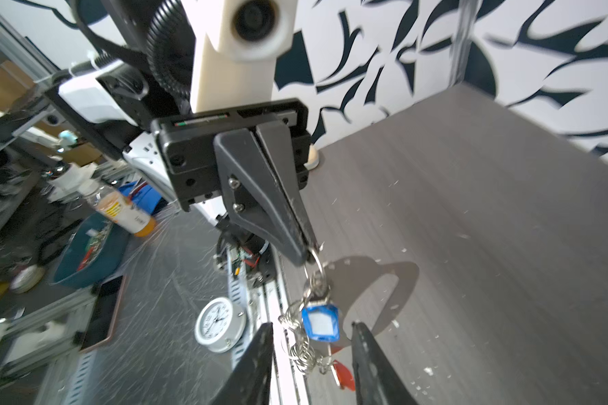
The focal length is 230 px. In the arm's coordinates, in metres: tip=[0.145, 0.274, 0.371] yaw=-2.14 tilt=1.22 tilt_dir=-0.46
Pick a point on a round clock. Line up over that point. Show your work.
Round clock: pixel (222, 318)
Going straight down, the gripper lands at: (374, 399)
Gap right in the picture: about -0.264 m
Gap up in the picture: about 0.118 m
Picture right, in the arm's axes = (cos(yaw), sin(yaw)) = (cos(-2.14), sin(-2.14)) = (-0.539, -0.842)
Picture up, in the arm's axes = (-sin(yaw), cos(yaw)) = (0.842, -0.539)
Move = gap right * picture right + gap up * picture up = -0.264 * (-0.539, -0.842) + 0.118 * (0.842, -0.539) = (0.242, 0.159) m
New position = tip + move = (0.145, 0.274) + (0.242, 0.159) = (0.387, 0.433) m
Length of the move = sqrt(0.242^2 + 0.159^2) = 0.290 m
Lined up already (within 0.02 m)? 0.290 >= 0.02, so no
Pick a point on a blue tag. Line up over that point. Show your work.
Blue tag: pixel (318, 332)
Going straight down, the gripper lands at: (374, 399)
Gap right in the picture: about -0.007 m
Gap up in the picture: about 0.011 m
Picture right, in the arm's axes = (cos(yaw), sin(yaw)) = (cos(-2.14), sin(-2.14)) = (-0.539, -0.842)
Picture up, in the arm's axes = (-sin(yaw), cos(yaw)) = (0.842, -0.539)
Move = gap right * picture right + gap up * picture up = -0.007 * (-0.539, -0.842) + 0.011 * (0.842, -0.539) = (0.013, 0.000) m
New position = tip + move = (0.145, 0.274) + (0.013, 0.000) = (0.158, 0.274) m
Length of the move = sqrt(0.013^2 + 0.000^2) = 0.013 m
Lined up already (within 0.02 m)? 0.013 < 0.02, so yes
